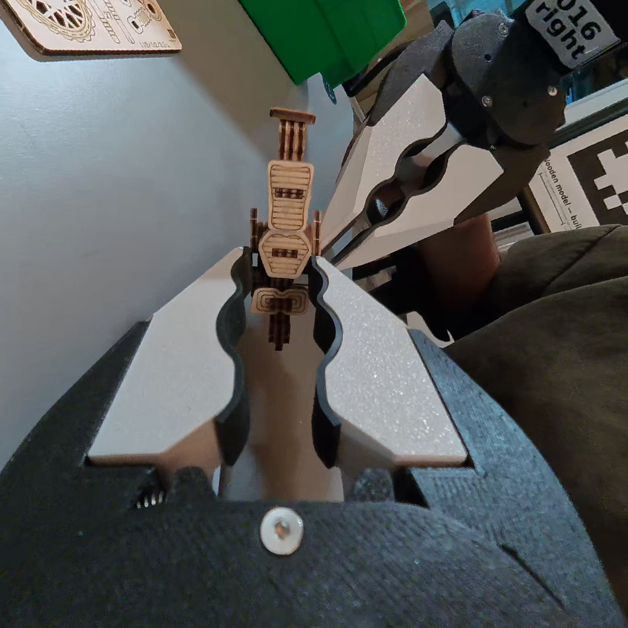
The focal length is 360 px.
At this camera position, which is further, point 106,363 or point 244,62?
point 244,62

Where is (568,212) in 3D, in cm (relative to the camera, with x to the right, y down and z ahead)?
(44.6, -18.5, 65.5)

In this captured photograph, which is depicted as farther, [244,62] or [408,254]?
[408,254]

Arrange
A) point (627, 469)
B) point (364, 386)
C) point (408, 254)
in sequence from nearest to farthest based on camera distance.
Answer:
point (364, 386), point (627, 469), point (408, 254)

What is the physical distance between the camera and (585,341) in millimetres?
280

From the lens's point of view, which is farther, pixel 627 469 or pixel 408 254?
pixel 408 254

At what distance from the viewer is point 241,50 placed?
24.0 cm

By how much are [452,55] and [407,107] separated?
35 millimetres

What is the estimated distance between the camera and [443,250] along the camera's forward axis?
35.7 cm

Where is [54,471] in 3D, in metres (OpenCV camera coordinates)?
(-0.045, 0.027, 0.060)

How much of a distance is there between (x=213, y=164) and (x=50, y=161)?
8.5 centimetres

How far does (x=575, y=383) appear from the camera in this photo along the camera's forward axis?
26.3 cm

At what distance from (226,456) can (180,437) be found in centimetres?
1.2

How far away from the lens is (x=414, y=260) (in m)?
0.397

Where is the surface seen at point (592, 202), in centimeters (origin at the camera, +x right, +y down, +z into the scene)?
(47.7, -19.7, 64.0)

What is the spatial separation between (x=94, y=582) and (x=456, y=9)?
648.4 centimetres

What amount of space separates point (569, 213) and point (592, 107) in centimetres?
233.9

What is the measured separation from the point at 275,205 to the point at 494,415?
3.38 inches

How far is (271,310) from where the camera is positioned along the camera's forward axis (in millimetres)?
142

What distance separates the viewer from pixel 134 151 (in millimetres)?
135

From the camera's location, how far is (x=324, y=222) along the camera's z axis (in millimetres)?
160

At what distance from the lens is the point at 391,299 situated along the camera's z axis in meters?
0.453

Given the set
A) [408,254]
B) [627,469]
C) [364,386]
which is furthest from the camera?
[408,254]
